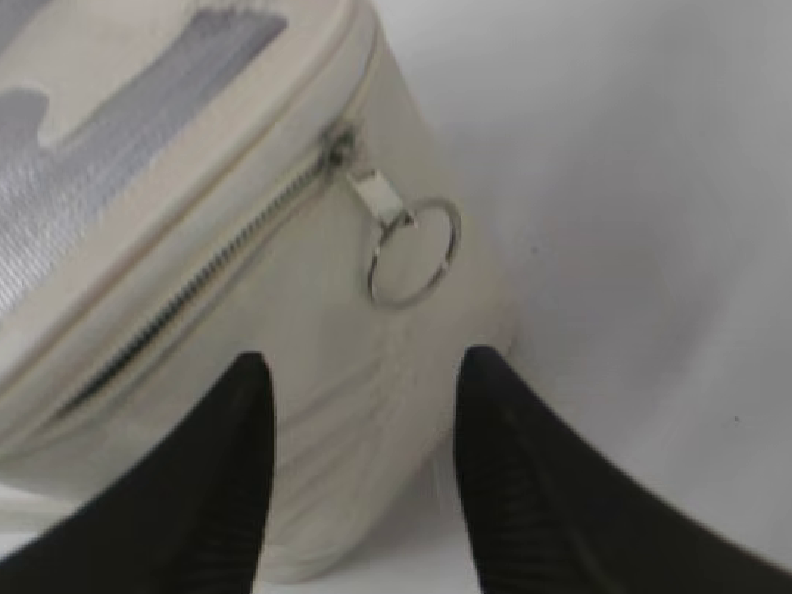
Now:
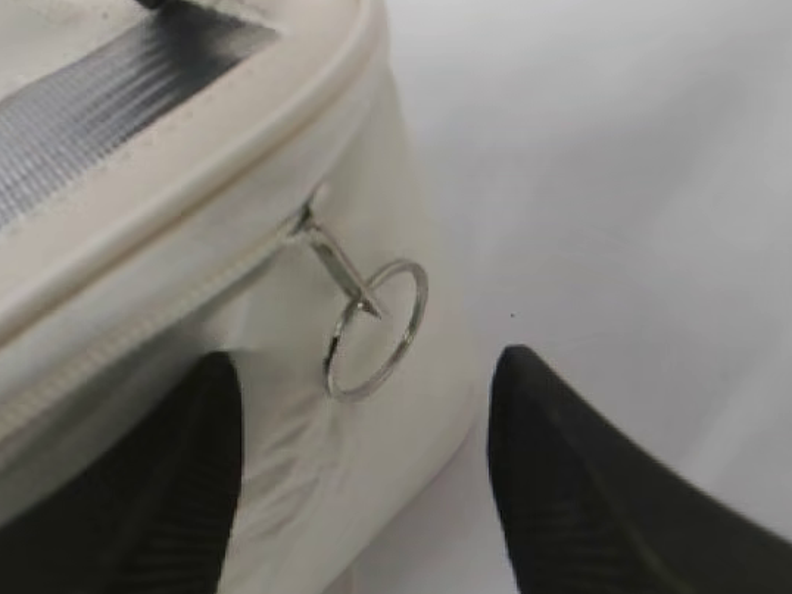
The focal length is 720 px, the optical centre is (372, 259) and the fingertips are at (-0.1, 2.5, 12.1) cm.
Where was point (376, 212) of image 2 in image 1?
[399, 158]
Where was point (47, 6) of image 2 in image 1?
[115, 32]
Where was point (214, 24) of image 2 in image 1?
[237, 25]
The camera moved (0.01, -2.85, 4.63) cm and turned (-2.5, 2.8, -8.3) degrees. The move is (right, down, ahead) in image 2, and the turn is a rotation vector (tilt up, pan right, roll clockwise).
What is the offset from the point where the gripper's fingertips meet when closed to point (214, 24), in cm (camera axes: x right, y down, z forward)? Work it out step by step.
Match in image 1: (237, 25)
Lens distortion: small
Corrected for the turn = (237, 25) rotated by (2.5, -2.8, 8.3) degrees = (236, -33)
Shift in y = -33 - 24 = -57 px
Pixels from centre = -33 - 259 = -292 px
Depth = (focal length × move down - pixels from centre × move ahead) / shift = (720 × (-2.85) - (-292) × 4.63) / (-57) = (-2052 - (-1351.96)) / (-57) = -700.04 / (-57) = 12.3 cm
Right of the camera = (x - centre x) × depth / focal length = (214 - 372) × 12.3 / 720 = -2.7 cm
Down from the camera = (y - centre y) × depth / focal length = (24 - 259) × 12.3 / 720 = -4.0 cm
From the fingertips = (right, down, depth) - fingertips = (-2.7, -4.0, 12.3) - (-0.1, 2.5, 12.1) = (-2.6, -6.5, 0.2) cm
Between the fingers? no
